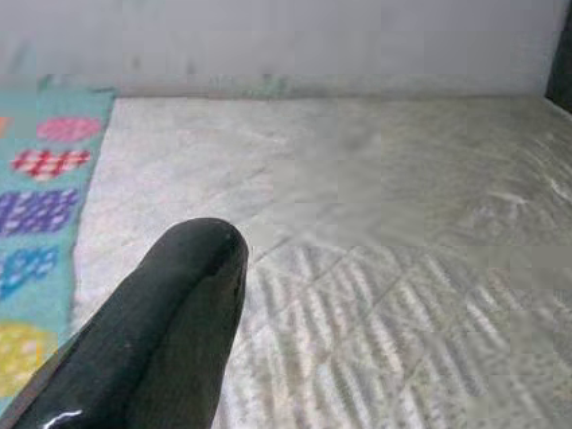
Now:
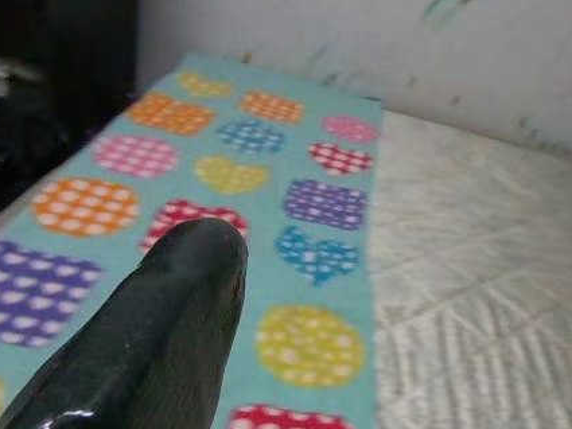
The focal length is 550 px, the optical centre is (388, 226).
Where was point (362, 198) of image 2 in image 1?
[75, 195]
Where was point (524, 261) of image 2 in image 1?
[258, 208]
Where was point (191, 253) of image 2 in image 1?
on the gripper
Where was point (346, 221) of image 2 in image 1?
[51, 223]
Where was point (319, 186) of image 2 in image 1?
[21, 196]
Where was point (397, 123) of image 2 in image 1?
[130, 108]
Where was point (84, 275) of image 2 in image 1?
out of view
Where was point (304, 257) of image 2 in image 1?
out of view
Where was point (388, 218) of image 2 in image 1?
[107, 207]
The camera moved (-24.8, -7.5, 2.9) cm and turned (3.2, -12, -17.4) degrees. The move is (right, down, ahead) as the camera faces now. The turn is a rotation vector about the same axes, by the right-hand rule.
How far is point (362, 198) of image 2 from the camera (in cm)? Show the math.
In image 1: (75, 195)
Lens distortion: small
Without the rotation = (75, 195) rotated by (-3.2, 12, 17.4) degrees = (229, 159)
Disparity in x = 229 - 362 = -133 px
Pixels from centre = 229 - 388 = -159 px
Depth = (focal length · move right - pixels from centre · move ahead) / disparity = (550 · (-24.8) - (-159) · 2.9) / (-133) = (-13640 - (-461.1)) / (-133) = -13178.9 / (-133) = 99.1 cm
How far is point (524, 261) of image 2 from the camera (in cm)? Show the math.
In image 1: (258, 208)
Lens distortion: small
Without the rotation = (258, 208) rotated by (-3.2, 12, 17.4) degrees = (380, 219)
Disparity in x = 380 - 524 = -144 px
Pixels from centre = 380 - 388 = -8 px
Depth = (focal length · move right - pixels from centre · move ahead) / disparity = (550 · (-24.8) - (-8) · 2.9) / (-144) = (-13640 - (-23.2)) / (-144) = -13616.8 / (-144) = 94.6 cm
